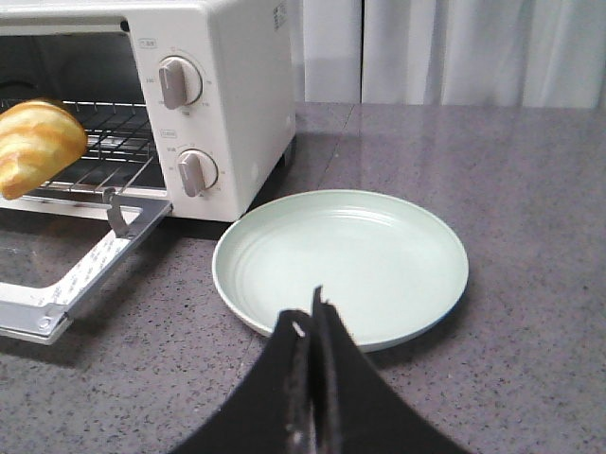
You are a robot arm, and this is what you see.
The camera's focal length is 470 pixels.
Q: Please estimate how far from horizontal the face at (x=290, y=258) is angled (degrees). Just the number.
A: 2
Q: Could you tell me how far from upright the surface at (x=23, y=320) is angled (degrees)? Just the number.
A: 84
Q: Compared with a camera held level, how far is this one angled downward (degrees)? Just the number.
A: 34
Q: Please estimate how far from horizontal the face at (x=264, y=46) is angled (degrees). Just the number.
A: 90
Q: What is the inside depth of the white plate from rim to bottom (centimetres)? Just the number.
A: 2.4
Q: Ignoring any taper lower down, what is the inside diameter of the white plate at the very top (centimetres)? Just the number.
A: 18.5
